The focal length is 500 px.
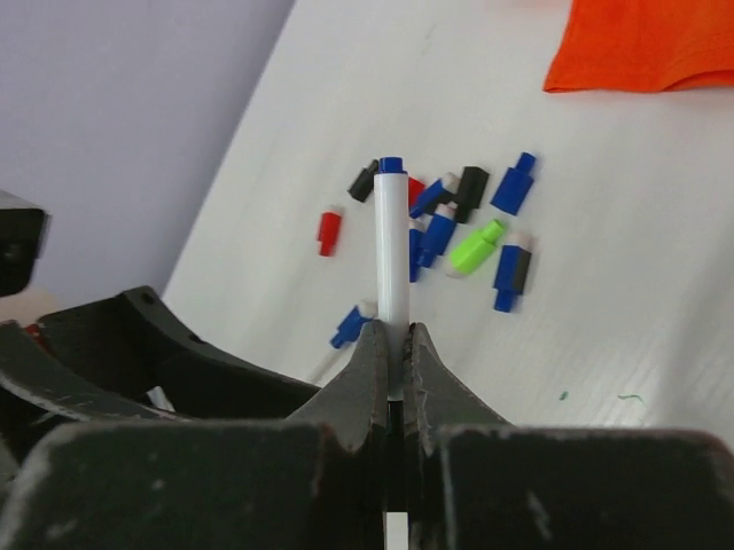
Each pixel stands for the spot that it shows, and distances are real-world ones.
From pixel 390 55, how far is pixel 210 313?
0.332 m

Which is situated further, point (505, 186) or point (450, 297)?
point (450, 297)

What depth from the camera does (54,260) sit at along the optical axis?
668mm

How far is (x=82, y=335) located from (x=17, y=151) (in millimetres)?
497

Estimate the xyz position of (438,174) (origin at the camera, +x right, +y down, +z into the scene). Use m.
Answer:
(0.048, -0.067, 0.327)

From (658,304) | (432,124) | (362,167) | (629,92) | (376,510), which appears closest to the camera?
(376,510)

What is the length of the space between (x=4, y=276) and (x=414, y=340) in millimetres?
194

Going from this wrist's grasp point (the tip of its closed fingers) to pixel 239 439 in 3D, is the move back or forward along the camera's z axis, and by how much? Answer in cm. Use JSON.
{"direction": "back", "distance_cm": 11.4}

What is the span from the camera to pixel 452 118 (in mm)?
332

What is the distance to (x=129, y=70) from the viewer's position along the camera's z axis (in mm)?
619

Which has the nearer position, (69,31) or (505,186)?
(505,186)

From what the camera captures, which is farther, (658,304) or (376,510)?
(658,304)

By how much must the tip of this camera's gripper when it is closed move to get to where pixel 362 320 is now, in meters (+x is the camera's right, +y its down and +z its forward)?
(-0.012, 0.013, 0.185)

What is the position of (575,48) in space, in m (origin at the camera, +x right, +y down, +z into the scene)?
(0.113, -0.123, 0.260)

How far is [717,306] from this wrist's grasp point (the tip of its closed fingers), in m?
0.128

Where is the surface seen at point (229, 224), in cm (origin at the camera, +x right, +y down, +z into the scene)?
(-15.8, -5.9, 59.0)

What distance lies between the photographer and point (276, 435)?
35 mm

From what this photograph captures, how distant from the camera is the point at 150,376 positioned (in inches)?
9.69

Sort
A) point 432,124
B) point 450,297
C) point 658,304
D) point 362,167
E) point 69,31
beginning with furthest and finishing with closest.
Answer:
point 69,31
point 362,167
point 432,124
point 450,297
point 658,304

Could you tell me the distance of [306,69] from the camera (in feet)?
1.794

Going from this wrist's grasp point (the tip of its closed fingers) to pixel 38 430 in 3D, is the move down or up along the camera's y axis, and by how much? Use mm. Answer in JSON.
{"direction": "down", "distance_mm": 36}

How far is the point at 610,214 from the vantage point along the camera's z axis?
0.736ft

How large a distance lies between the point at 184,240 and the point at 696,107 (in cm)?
66.8

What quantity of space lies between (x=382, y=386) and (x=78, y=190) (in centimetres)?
67.3

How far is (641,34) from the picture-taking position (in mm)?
233

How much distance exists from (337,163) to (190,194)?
0.354 m

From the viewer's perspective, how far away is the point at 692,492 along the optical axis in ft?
0.099
